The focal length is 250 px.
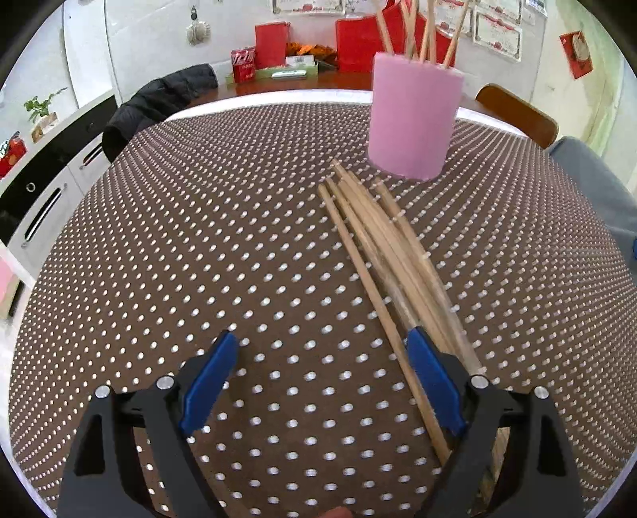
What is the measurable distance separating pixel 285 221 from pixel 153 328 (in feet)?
0.385

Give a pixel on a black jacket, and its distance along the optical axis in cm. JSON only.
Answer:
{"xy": [159, 104], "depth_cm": 42.9}

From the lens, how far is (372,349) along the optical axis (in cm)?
12.0

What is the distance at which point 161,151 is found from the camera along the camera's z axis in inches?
10.55

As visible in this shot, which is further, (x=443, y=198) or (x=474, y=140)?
(x=474, y=140)

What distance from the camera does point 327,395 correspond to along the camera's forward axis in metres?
0.106

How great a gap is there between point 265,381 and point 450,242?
152 millimetres

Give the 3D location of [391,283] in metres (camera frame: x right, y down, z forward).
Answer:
(0.041, 0.010, 0.139)

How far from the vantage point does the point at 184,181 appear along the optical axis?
0.694 ft

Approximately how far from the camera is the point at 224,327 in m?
0.126

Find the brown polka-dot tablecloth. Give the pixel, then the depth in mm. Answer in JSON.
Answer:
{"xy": [199, 239], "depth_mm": 165}

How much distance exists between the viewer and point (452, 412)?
60 mm

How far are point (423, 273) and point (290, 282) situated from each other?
0.268 feet

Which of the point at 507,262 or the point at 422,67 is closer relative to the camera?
the point at 422,67

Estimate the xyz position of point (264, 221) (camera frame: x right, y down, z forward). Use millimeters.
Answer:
(-41, -33, 174)

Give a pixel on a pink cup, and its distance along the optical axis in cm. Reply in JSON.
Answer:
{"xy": [414, 120], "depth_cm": 16.3}

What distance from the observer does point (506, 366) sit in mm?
106

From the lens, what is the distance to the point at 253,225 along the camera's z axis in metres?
0.171

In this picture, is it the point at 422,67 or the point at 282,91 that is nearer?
the point at 422,67

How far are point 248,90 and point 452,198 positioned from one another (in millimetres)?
533
